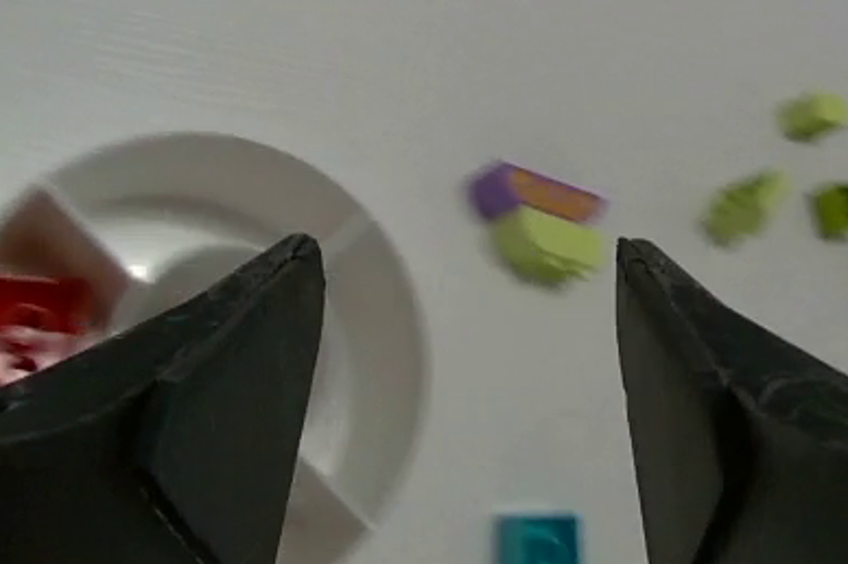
> Suppose the round white divided dish at <151, 217> gets flicked horizontally so it crosses the whole picture before leaving. Does it go right or left?
right
> Suppose a fan blew on the round white divided dish at <151, 217> from the side that faces away from the centre of the picture. Which way would it get pushed, right or left?
right
